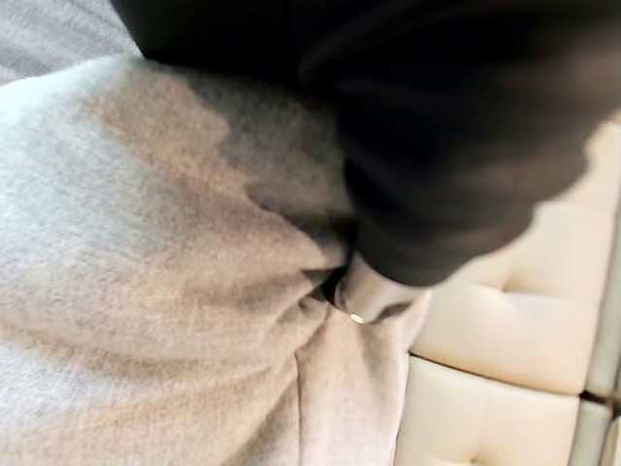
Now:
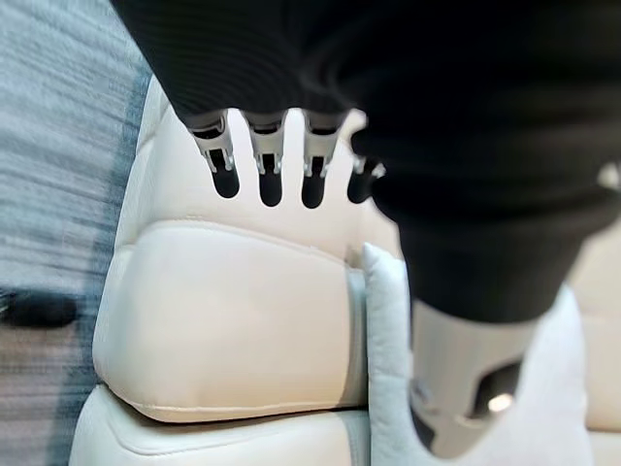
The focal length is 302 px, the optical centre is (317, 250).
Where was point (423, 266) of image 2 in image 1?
on the gripper
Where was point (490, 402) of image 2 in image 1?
on the gripper
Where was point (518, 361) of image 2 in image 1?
on the gripper
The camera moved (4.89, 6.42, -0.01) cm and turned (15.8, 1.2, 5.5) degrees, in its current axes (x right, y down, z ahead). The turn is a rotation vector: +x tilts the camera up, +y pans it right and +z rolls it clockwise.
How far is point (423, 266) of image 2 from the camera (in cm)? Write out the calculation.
Same point in image 1: it moves with the camera, so can't triangulate
Depth ≈ 5.9 cm
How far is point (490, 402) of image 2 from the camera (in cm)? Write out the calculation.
Same point in image 1: it moves with the camera, so can't triangulate
Depth ≈ 7.0 cm
